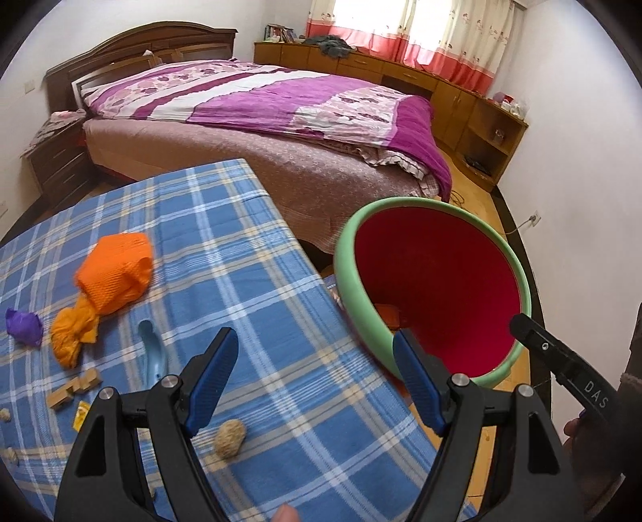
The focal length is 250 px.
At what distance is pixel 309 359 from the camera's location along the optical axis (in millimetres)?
181

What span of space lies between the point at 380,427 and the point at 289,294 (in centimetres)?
13.6

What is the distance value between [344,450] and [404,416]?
5.4cm

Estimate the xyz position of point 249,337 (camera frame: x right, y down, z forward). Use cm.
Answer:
(-5.4, 5.7, 18.4)

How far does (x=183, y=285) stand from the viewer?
20.2 cm

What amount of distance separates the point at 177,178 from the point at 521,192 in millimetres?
2051

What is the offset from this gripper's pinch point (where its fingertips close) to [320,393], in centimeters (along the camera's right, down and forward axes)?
(0.2, 5.9, 3.4)

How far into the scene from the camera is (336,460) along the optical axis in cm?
13.2

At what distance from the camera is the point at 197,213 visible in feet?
0.872

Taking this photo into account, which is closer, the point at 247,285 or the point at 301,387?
the point at 301,387

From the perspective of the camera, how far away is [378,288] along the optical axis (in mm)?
414

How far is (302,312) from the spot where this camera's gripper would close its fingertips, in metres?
0.078

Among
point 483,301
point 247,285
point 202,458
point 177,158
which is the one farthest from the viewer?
point 177,158

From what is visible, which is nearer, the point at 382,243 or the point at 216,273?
the point at 216,273

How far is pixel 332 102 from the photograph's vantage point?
85.0 cm

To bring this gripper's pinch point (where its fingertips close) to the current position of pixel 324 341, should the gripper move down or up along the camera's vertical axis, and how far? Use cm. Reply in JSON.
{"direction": "down", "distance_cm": 2.6}

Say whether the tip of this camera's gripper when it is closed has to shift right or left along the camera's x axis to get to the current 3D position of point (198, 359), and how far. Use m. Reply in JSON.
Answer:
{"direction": "left", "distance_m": 0.047}

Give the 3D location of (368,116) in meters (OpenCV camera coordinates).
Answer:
(0.190, -0.561, 0.795)

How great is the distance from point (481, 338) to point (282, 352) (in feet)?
0.890

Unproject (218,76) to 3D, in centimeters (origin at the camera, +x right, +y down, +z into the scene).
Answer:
(-72.1, -136.4, 127.7)

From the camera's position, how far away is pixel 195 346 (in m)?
0.170

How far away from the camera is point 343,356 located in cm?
18.7

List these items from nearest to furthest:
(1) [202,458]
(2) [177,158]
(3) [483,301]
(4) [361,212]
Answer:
(1) [202,458], (4) [361,212], (3) [483,301], (2) [177,158]

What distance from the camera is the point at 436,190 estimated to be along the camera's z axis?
0.578m

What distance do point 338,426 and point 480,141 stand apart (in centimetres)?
270.6

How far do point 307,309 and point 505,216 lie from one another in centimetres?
200.1

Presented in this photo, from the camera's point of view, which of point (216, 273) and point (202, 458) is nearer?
point (202, 458)
